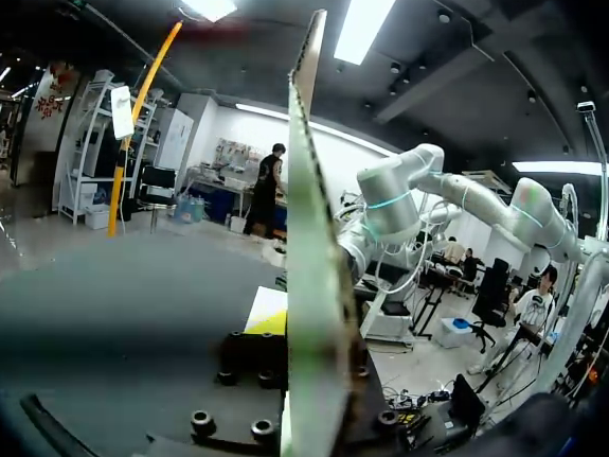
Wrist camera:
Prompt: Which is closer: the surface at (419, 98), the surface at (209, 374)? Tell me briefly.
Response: Closer: the surface at (209, 374)

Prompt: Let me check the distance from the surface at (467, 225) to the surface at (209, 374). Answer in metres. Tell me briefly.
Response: Straight line: 6.43 m.

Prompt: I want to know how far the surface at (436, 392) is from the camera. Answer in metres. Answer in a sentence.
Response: It's roughly 1.05 m from the lens.

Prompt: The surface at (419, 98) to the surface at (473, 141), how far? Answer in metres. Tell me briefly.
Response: Roughly 2.12 m.

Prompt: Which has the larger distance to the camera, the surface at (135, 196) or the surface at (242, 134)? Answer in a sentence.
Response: I'd go with the surface at (242, 134).

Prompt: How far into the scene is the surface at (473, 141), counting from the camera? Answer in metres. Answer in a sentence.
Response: It's roughly 3.49 m from the lens.

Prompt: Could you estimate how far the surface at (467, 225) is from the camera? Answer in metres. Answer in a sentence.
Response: I'd estimate 4.83 m.

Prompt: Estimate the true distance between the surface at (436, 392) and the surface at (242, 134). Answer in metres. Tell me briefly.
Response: Just about 5.29 m.

